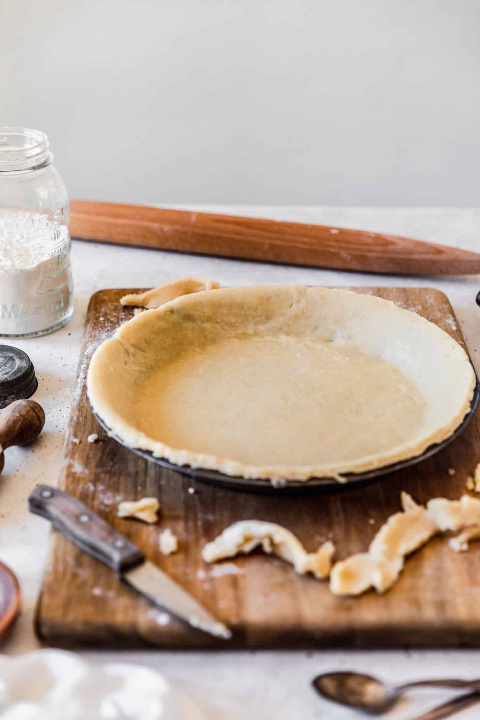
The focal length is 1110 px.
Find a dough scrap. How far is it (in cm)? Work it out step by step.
Location: (269, 544)
Opposite edges: (209, 543), (331, 557)
Apparent size = sqrt((331 - 209)**2 + (557 - 543)**2) = 123 px
Physical size ~ 6.9 cm
Distance from the camera = focal length * physical size / apparent size = 1110 * 6.9 / 123 = 62.3 cm
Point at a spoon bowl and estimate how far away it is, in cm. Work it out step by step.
Location: (355, 691)
Opposite edges: (312, 681), (394, 700)
Apparent size = sqrt((394 - 312)**2 + (700 - 681)**2) = 84 px
Physical size ~ 4.3 cm
Distance from the camera = focal length * physical size / apparent size = 1110 * 4.3 / 84 = 56.8 cm
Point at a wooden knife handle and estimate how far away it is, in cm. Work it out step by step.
Location: (84, 528)
Opposite edges: (32, 491), (135, 564)
Apparent size = sqrt((135 - 32)**2 + (564 - 491)**2) = 126 px
Physical size ~ 7.0 cm
Distance from the camera = focal length * physical size / apparent size = 1110 * 7.0 / 126 = 61.7 cm
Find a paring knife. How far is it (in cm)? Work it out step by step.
Location: (120, 556)
Opposite edges: (34, 490), (226, 639)
Apparent size = sqrt((226 - 34)**2 + (639 - 490)**2) = 243 px
Physical size ~ 13.3 cm
Distance from the camera = focal length * physical size / apparent size = 1110 * 13.3 / 243 = 60.8 cm
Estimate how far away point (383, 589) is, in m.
0.602
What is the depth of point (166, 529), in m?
0.640
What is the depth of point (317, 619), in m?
0.587
